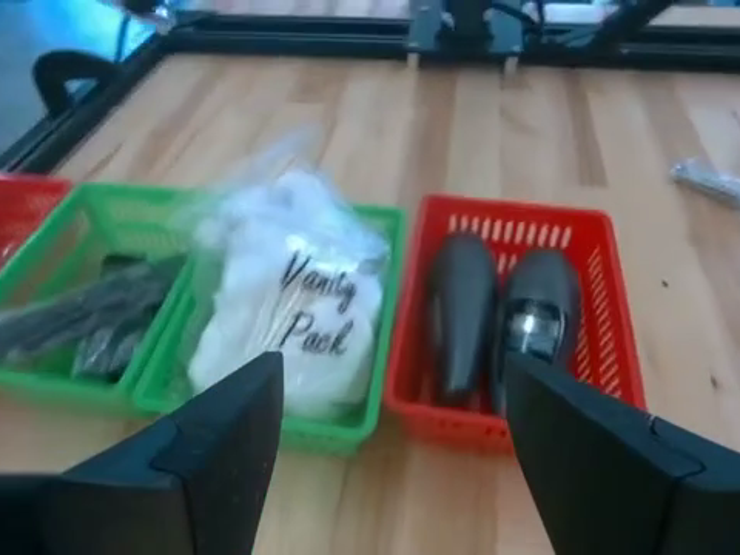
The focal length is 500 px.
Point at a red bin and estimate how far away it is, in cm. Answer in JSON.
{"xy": [518, 225], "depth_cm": 31.2}
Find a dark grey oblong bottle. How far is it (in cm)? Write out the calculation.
Location: (461, 276)
Endpoints: (429, 318), (490, 320)
Apparent size = sqrt((490 - 429)**2 + (320 - 318)**2) = 61 px
True size ~ 3.4 cm
Distance from the camera = focal length * true size / apparent size = 500 * 3.4 / 61 = 27.9 cm
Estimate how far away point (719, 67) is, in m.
0.516
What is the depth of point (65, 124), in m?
0.493
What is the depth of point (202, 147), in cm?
47.4
